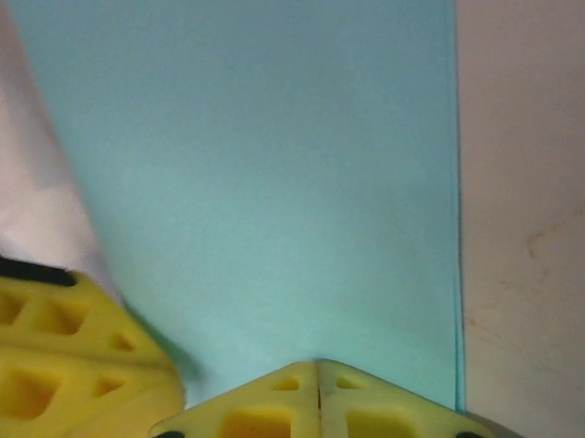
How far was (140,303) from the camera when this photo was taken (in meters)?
0.145

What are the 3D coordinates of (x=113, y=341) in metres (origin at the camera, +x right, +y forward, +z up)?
(-0.042, 0.105, -0.029)

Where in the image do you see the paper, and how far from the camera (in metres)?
(262, 158), 0.078 metres

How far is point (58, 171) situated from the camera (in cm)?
16.6

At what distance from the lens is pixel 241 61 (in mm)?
73

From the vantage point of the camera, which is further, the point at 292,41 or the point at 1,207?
the point at 1,207

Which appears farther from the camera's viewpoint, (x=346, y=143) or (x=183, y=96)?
(x=183, y=96)

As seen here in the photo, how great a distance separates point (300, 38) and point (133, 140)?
0.059m

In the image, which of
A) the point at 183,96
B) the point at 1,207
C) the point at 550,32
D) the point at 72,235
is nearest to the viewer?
the point at 550,32

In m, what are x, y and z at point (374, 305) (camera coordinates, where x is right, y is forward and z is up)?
(0.014, 0.075, -0.015)

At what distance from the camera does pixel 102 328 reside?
4.16 inches

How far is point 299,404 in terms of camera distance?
7.1cm

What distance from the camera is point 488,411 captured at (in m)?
0.065

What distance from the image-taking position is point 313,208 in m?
0.074

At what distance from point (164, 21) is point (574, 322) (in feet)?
0.270

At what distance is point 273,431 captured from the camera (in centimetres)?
7.3

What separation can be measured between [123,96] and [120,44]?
0.038 feet

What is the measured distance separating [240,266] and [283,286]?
0.041 feet
